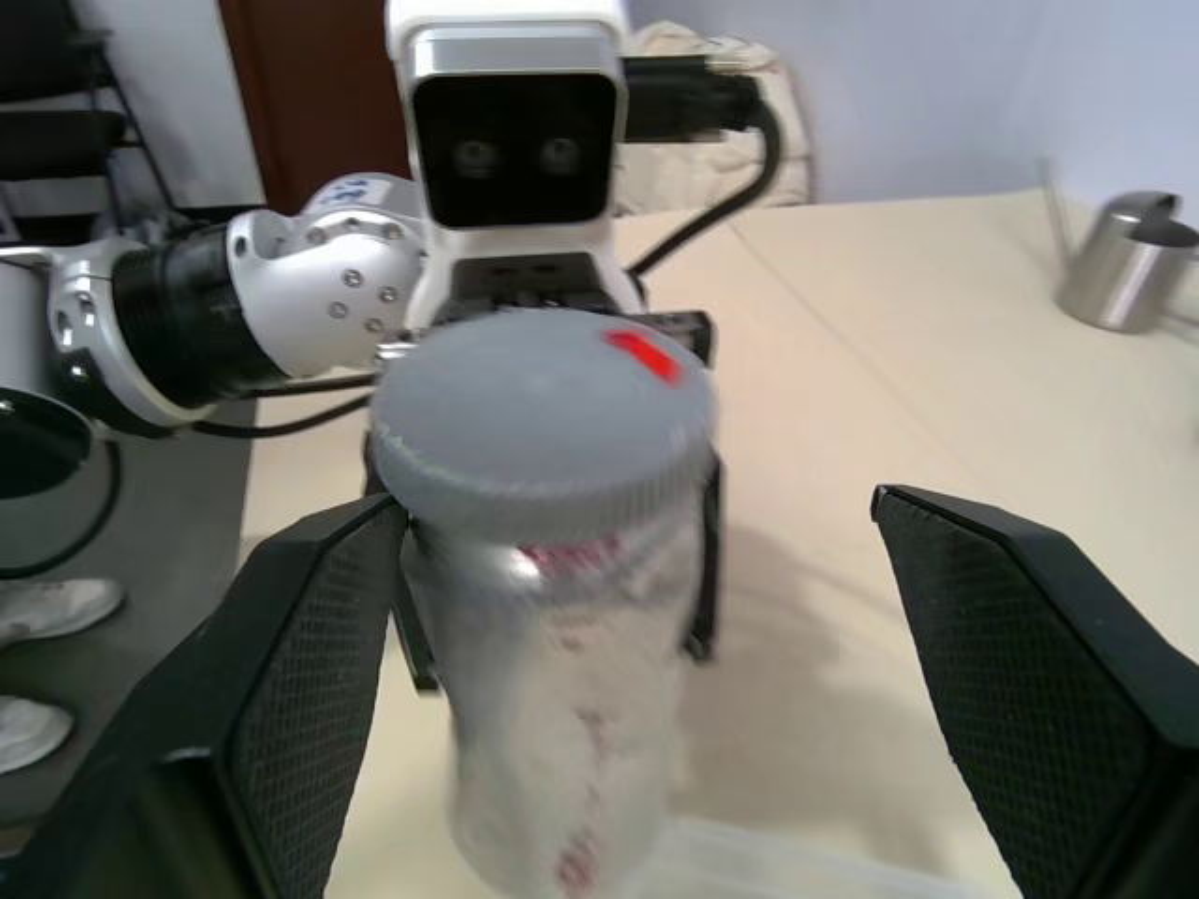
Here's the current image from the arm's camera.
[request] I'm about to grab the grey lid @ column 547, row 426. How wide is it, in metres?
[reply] 0.047
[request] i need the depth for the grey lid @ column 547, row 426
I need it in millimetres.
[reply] 101
